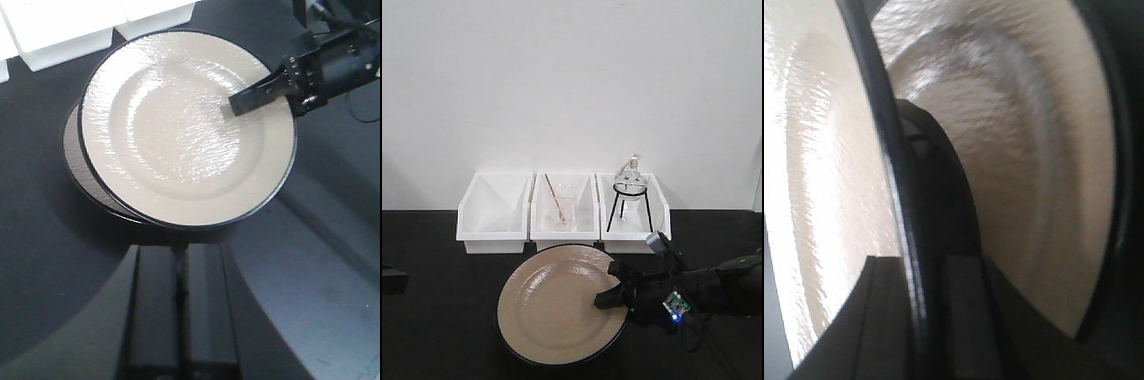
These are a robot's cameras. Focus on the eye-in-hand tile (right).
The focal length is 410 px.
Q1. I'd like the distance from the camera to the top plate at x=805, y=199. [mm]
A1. approx. 229 millimeters

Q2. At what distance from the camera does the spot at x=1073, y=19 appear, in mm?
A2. approx. 147 millimeters

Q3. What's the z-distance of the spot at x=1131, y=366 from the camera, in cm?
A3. approx. 15 centimeters

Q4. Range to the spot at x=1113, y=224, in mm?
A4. approx. 141 millimeters

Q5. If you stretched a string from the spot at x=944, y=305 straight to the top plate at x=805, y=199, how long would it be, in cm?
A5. approx. 17 centimeters

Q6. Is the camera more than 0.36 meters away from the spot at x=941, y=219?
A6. no

